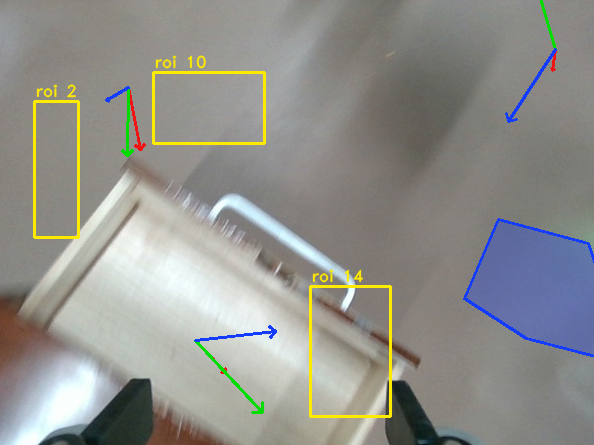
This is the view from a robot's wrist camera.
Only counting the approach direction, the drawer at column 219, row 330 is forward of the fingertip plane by 0.235 meters.
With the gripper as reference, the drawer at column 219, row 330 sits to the left.
